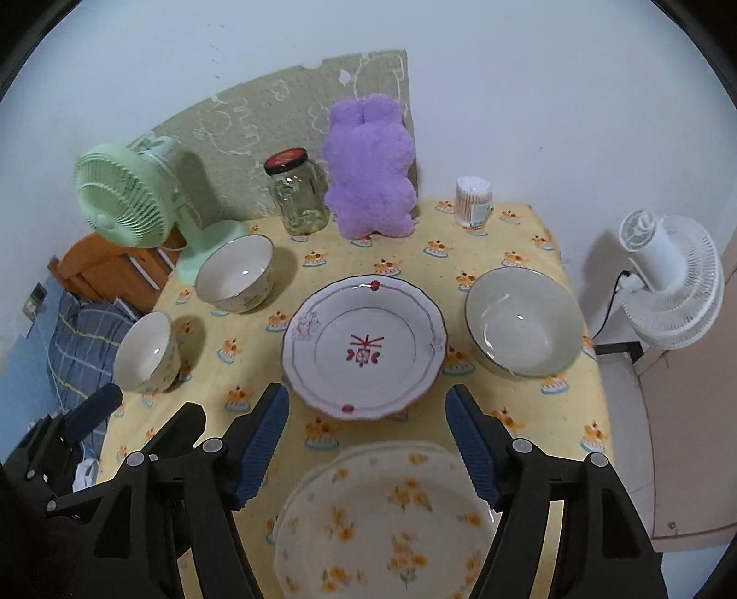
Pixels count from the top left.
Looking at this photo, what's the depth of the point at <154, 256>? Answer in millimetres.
609 mm.
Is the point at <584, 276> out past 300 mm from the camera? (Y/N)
Y.
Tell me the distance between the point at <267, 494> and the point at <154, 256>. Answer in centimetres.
Close to 70.2 cm.
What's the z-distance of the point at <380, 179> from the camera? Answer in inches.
Around 14.0 in.
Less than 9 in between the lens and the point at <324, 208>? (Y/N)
N.
